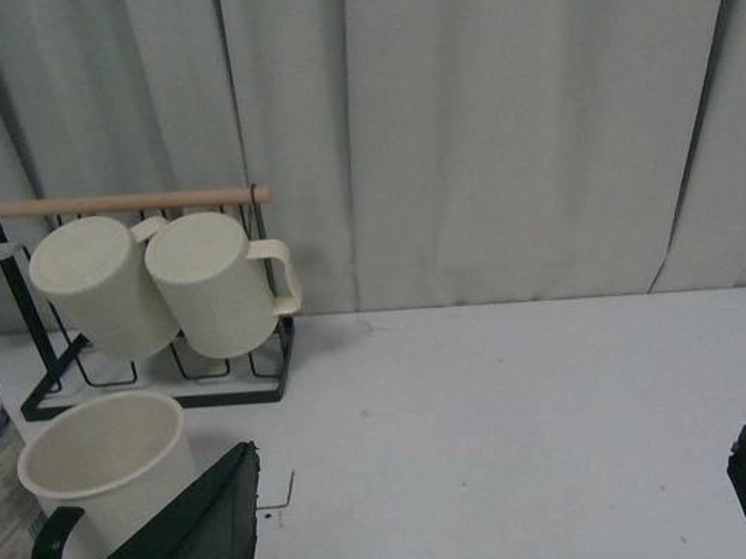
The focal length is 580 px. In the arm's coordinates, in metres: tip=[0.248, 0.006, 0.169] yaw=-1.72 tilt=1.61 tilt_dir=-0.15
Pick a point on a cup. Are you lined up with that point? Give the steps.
Cup: at (208, 272)
Where the gripper would land if lowered vertically: below the image
Offset right in the image ≈ -0.168 m
Offset up in the image ≈ 0.305 m
Image right, in the arm's axes = (cos(yaw), sin(yaw)) = (cos(-1.72), sin(-1.72)) = (-0.149, -0.989)
Image up, in the arm's axes = (-sin(yaw), cos(yaw)) = (0.989, -0.149)
Move = offset right · image right + offset up · image up = -0.168 · (-0.149, -0.989) + 0.305 · (0.989, -0.149) = (0.327, 0.121) m
New position = tip + move = (0.248, 0.006) + (0.327, 0.121) = (0.575, 0.127) m
Distance to move = √(0.327² + 0.121²) = 0.349 m
Lined up (within 0.02 m)? 0.349 ≥ 0.02, so no
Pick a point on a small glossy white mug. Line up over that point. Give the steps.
Small glossy white mug: at (113, 457)
Where the gripper would land if lowered vertically: below the image
Offset right in the image ≈ -0.233 m
Offset up in the image ≈ 0.233 m
Image right, in the arm's axes = (cos(yaw), sin(yaw)) = (cos(-1.72), sin(-1.72)) = (-0.149, -0.989)
Image up, in the arm's axes = (-sin(yaw), cos(yaw)) = (0.989, -0.149)
Move = offset right · image right + offset up · image up = -0.233 · (-0.149, -0.989) + 0.233 · (0.989, -0.149) = (0.265, 0.196) m
New position = tip + move = (0.248, 0.006) + (0.265, 0.196) = (0.513, 0.202) m
Distance to move = √(0.265² + 0.196²) = 0.330 m
Lined up already (within 0.02 m)? 0.330 ≥ 0.02, so no
